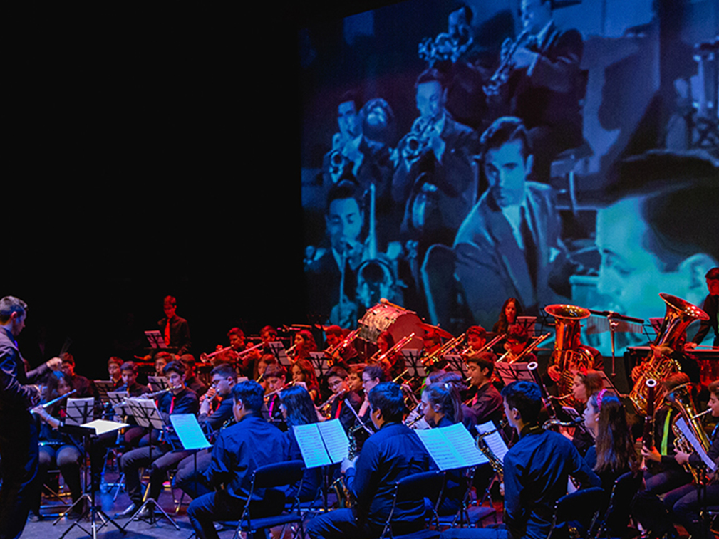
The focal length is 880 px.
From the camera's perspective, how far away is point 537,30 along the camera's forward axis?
12.7m

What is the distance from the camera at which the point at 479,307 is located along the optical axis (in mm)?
13290

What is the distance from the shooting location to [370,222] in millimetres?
14617

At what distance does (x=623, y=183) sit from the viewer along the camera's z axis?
11.9 meters

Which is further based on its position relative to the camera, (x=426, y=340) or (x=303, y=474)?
(x=426, y=340)

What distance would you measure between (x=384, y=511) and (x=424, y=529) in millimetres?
341

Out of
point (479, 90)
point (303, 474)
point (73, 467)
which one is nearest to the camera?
point (303, 474)

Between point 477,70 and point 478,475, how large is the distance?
25.2ft

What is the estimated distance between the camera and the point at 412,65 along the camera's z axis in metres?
14.1

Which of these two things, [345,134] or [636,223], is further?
[345,134]

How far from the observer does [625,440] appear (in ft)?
18.2

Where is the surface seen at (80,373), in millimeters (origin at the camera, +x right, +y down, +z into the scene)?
(-4692, 1747, 14433)

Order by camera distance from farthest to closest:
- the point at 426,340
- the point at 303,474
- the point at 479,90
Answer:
1. the point at 479,90
2. the point at 426,340
3. the point at 303,474

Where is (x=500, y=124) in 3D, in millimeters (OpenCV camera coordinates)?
(2028, -2092, 13027)

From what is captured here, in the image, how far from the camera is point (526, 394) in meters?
4.98

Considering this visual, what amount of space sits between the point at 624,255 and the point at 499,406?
492cm

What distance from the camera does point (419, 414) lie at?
271 inches

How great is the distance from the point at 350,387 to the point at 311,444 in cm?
229

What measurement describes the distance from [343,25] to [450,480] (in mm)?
10816

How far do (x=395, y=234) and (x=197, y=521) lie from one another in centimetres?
872

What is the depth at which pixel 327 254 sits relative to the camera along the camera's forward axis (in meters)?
15.2

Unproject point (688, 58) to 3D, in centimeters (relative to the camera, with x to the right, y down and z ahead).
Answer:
(406, -261, 1137)

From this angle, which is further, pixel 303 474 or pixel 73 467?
pixel 73 467
